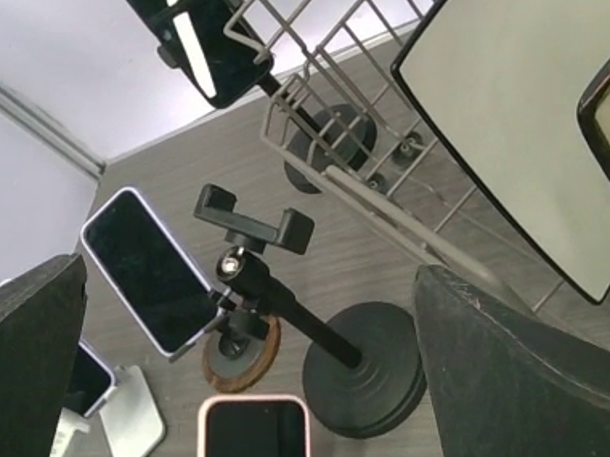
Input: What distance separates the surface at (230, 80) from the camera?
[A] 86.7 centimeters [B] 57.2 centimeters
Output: B
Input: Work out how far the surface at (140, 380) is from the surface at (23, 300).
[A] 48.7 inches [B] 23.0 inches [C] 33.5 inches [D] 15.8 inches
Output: B
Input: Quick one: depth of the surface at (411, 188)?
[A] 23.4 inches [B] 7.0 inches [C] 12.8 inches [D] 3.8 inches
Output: A
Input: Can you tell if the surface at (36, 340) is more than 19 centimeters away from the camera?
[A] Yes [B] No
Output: B
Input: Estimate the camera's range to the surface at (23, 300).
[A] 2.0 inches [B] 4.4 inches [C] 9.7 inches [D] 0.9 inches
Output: B
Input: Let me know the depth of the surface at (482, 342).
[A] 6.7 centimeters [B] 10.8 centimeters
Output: B
